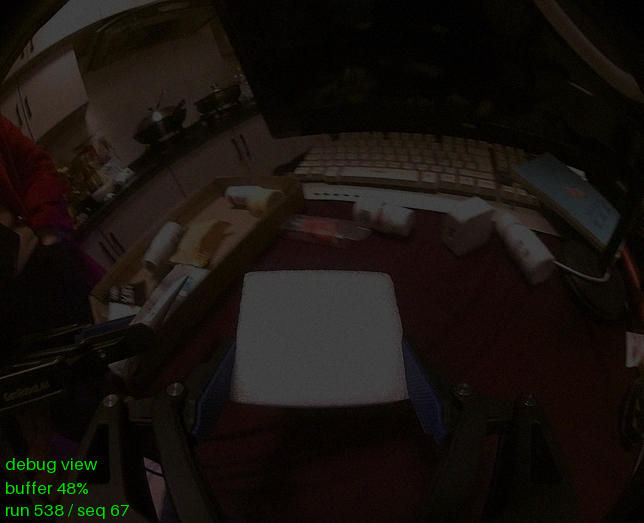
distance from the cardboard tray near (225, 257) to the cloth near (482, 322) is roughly 9.2 in
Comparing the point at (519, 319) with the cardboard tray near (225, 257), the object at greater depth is the cardboard tray near (225, 257).
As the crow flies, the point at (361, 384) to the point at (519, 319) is 6.1 in.
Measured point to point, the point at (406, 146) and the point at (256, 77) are 11.4 in apart.
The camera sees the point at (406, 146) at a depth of 12.2 in.
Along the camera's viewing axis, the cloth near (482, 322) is 6.3 in out.
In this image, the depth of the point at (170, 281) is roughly 6.0 in.
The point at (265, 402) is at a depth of 3.6 in.
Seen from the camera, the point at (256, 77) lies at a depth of 12.9 in.
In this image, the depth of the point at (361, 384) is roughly 3.8 in.
